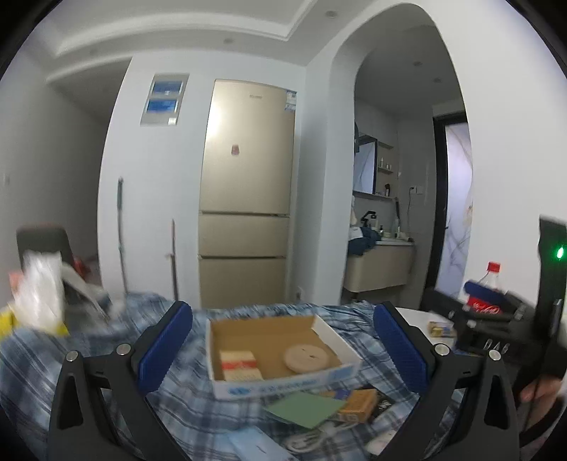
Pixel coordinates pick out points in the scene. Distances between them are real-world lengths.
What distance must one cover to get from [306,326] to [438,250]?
1899 mm

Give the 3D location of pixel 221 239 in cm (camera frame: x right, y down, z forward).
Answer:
(-34.4, 0.3, 117.4)

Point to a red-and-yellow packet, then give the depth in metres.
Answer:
[239, 365], 0.295 metres

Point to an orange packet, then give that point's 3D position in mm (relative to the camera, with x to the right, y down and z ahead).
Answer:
(358, 404), at (89, 197, 193)

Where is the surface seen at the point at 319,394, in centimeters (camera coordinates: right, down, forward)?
(5.5, 23.8, 27.1)

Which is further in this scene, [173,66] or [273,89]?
[173,66]

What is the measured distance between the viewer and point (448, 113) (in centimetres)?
141.4

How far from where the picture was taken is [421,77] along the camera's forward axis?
121.4 centimetres

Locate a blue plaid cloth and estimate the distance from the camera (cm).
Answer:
(184, 408), 19.9 cm

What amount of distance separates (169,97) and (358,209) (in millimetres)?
2007

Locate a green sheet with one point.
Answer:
(305, 408)

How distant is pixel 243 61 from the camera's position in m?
1.46

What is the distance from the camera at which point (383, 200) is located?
6.970ft

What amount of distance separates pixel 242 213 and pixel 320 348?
36.20 inches

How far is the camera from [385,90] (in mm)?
1621

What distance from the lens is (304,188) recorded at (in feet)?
5.53

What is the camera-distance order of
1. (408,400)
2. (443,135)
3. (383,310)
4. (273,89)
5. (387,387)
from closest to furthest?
(383,310), (408,400), (387,387), (273,89), (443,135)

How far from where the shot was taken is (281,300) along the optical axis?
1342mm

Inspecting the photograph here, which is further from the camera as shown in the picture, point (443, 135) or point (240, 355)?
point (443, 135)

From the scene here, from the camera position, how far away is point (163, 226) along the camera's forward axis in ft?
4.90

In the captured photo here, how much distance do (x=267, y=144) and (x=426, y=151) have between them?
5.650 ft

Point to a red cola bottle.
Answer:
[484, 306]

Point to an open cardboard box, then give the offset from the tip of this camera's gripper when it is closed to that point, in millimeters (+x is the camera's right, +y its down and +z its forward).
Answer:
(330, 333), offset (95, 158, 279)
